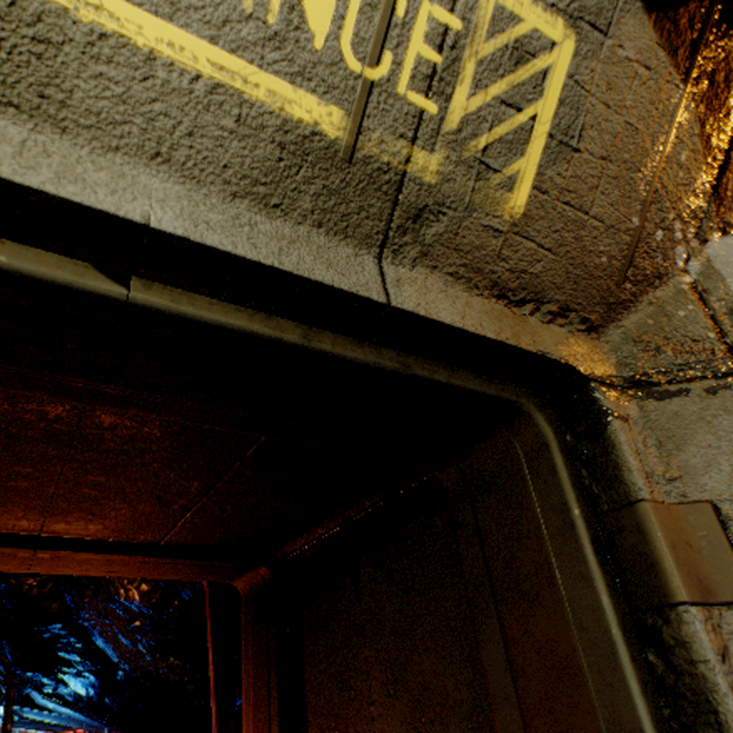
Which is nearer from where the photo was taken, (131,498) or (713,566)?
(713,566)

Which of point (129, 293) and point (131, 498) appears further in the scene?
point (131, 498)

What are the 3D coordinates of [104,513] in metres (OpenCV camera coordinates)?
(-0.87, 0.49, 1.65)

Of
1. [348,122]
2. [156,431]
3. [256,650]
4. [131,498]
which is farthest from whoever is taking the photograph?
[256,650]

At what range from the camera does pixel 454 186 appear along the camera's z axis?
42.9 inches

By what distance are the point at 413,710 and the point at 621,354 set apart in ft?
3.56

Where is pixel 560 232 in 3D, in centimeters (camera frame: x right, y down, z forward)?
(41, -29, 124)

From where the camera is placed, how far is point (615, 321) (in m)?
1.38

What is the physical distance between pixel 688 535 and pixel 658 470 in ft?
0.45

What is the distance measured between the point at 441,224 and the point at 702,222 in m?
0.79

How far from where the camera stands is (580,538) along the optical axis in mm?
1129

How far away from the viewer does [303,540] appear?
208 centimetres

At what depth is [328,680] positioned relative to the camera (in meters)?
1.80

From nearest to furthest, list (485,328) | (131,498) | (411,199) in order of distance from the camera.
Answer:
(411,199)
(485,328)
(131,498)

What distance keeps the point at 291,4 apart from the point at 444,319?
583 mm

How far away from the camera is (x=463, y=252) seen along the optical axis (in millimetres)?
1125

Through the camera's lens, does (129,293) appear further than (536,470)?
No

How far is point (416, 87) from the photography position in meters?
1.01

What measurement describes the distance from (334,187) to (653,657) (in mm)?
1024

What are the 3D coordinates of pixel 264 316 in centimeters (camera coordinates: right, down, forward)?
(-19, -9, 94)

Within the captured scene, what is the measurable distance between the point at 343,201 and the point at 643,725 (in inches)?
41.3

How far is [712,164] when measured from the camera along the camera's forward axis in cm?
145

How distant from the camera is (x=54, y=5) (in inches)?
28.1
